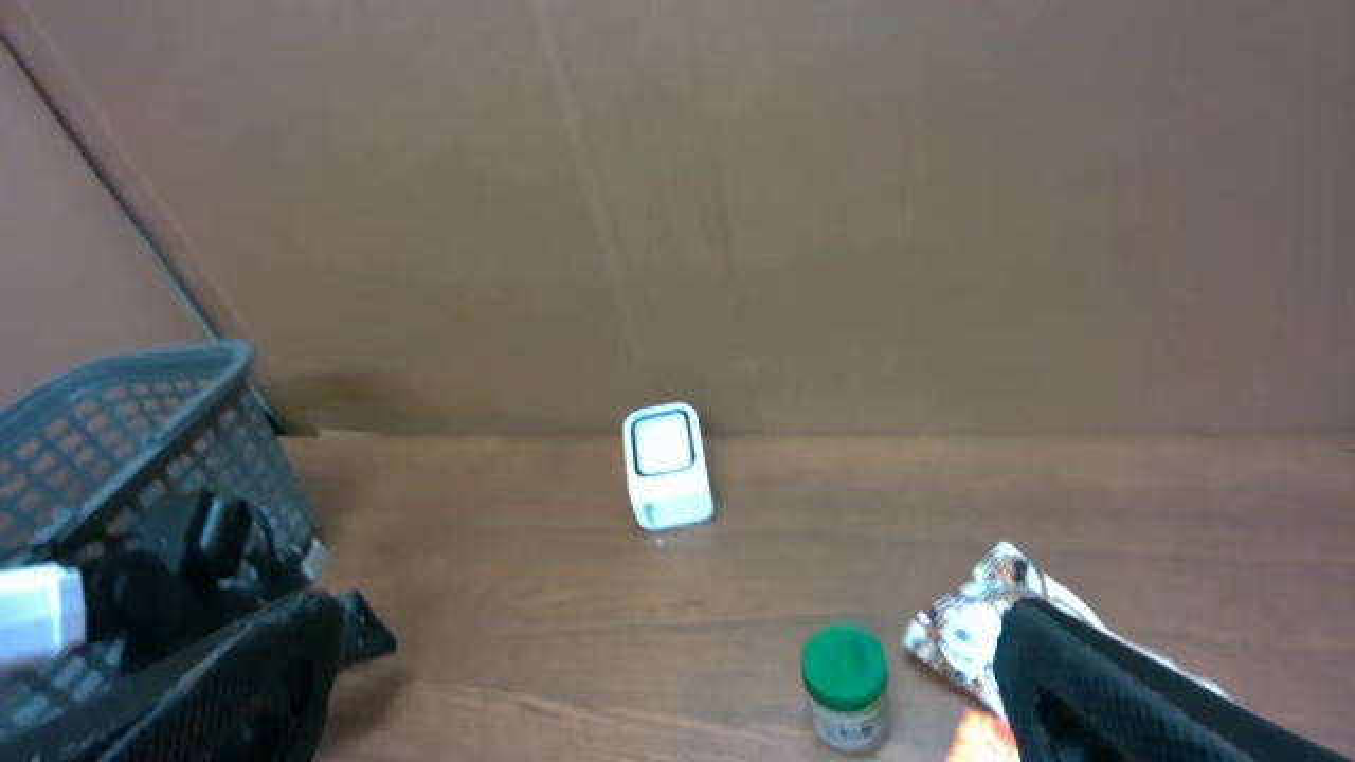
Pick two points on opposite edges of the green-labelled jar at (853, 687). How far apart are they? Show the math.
Actual size ≈ 6.0 cm
Edge pixels: (805, 687), (886, 687)
Size in pixels = 886 - 805 = 81 px
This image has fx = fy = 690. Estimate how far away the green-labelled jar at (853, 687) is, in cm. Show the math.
Distance from the camera = focal length × actual size / size in pixels = 690 × 6.0 / 81 = 51.1 cm
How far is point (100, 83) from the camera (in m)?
0.850
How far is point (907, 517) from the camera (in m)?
0.738
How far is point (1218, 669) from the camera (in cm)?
54.6
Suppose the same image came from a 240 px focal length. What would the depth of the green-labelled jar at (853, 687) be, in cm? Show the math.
Distance from the camera = focal length × actual size / size in pixels = 240 × 6.0 / 81 = 17.8 cm
